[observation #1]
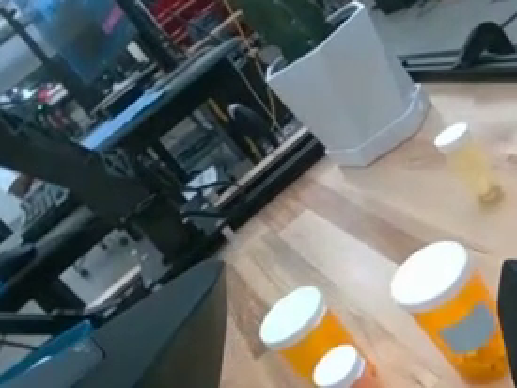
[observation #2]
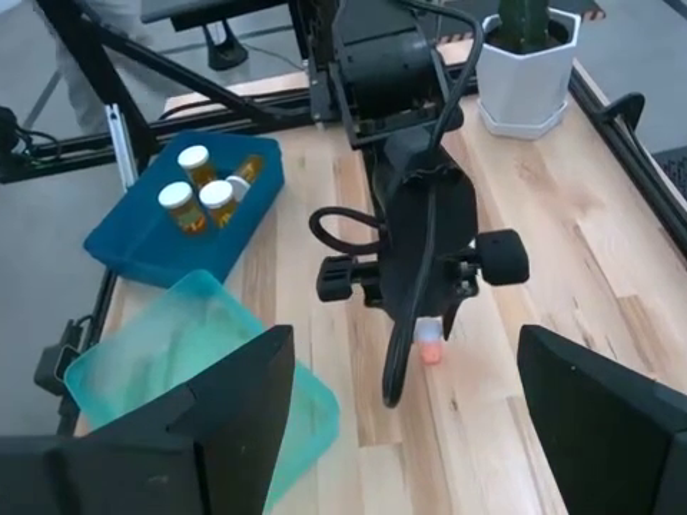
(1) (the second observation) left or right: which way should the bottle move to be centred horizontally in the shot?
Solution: Right.
